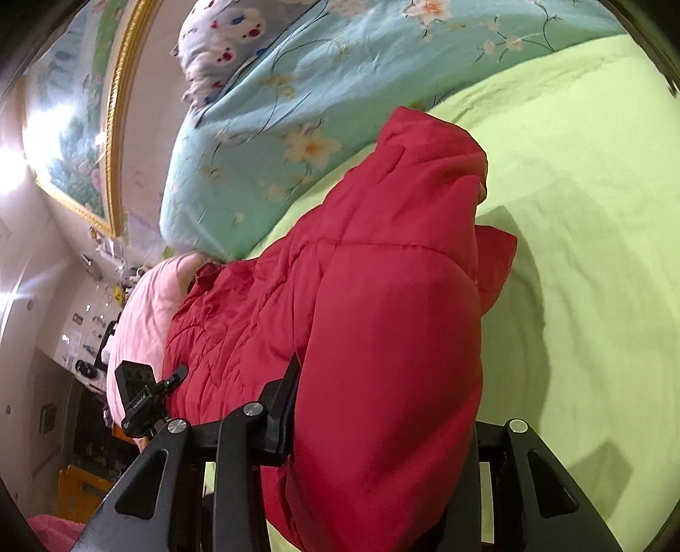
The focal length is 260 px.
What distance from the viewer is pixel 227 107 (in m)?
0.36

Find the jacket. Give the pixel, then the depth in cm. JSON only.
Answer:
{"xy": [395, 340], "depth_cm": 7.1}

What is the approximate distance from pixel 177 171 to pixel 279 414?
26.92 inches

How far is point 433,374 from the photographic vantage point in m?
0.07

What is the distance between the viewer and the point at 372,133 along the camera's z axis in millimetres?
385

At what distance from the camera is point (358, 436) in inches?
2.48

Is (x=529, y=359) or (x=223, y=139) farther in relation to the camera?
(x=223, y=139)

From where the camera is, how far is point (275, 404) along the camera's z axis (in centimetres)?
7.9

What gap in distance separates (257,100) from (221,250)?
1.685 ft

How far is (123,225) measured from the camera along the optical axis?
3.703 ft

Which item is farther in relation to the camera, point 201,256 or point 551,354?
point 201,256

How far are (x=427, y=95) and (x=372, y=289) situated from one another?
0.38m

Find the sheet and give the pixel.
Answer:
[595, 212]

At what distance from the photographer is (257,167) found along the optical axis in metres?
0.47

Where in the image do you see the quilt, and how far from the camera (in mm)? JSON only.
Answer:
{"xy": [340, 85], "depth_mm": 309}

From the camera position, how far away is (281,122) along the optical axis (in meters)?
0.37

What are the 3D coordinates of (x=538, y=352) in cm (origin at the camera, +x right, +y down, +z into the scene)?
(14.0, 4.5, 14.7)

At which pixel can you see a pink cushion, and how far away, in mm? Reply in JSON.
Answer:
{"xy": [145, 306], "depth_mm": 676}

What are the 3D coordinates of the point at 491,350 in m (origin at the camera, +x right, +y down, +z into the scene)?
(0.115, 0.048, 0.178)

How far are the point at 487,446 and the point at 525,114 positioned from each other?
352 mm

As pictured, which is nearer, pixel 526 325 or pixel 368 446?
pixel 368 446
